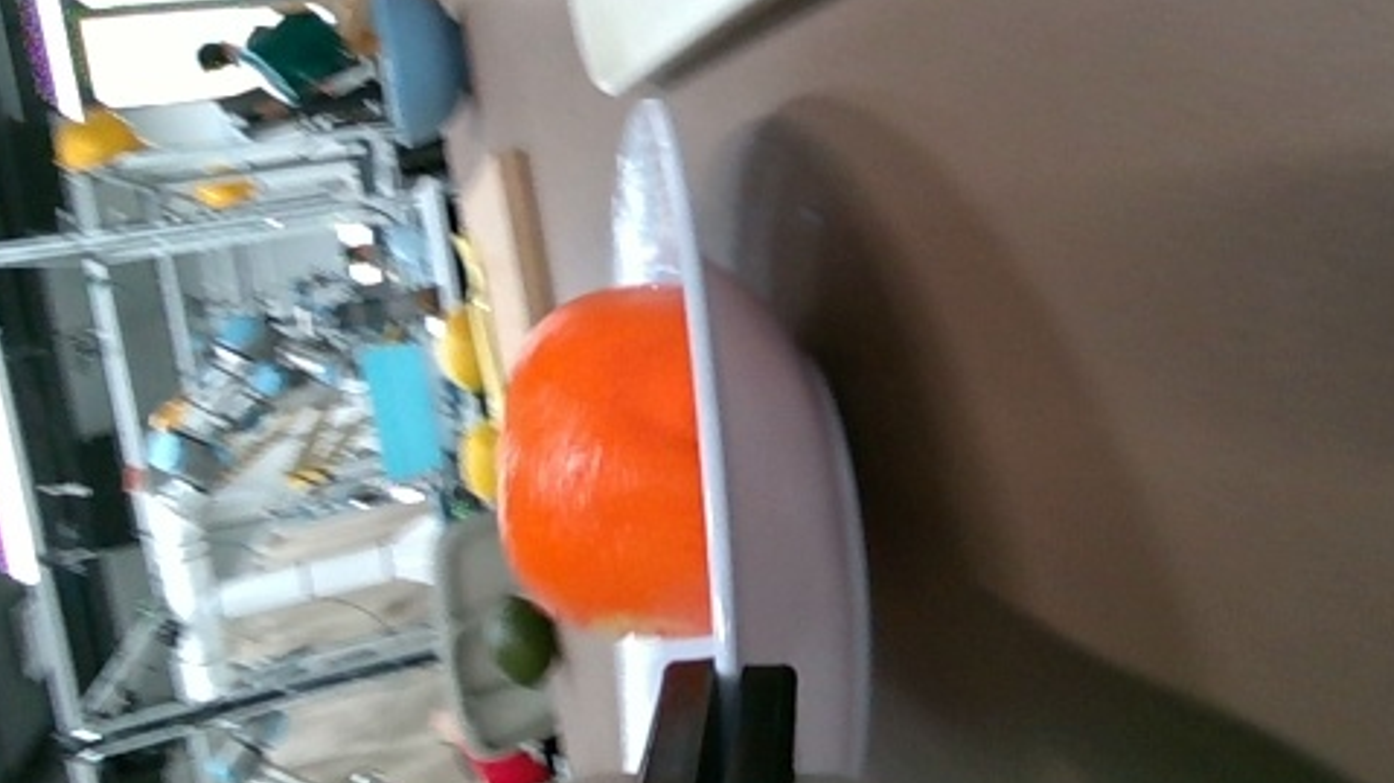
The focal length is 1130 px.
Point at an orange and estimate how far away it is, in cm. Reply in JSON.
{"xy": [615, 452], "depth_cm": 19.9}
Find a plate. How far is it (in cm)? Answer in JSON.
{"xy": [798, 478], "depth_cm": 17.7}
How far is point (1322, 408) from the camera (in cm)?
11.8
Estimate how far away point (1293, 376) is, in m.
0.121
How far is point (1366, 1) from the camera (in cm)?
10.4
